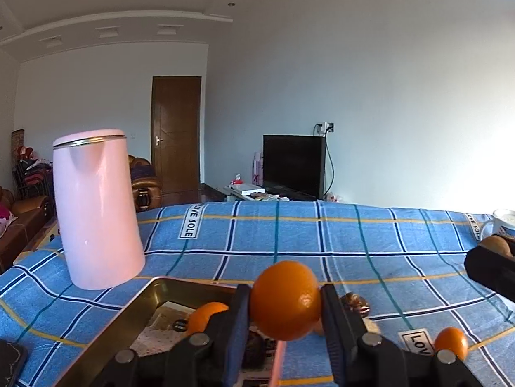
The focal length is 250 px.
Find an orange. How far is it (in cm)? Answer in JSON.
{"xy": [284, 303], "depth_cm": 10.4}
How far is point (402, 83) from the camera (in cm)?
117.6
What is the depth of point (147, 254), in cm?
38.7
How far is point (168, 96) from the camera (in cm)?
350.2
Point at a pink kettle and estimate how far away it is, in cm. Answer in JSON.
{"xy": [103, 247], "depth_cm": 27.7}
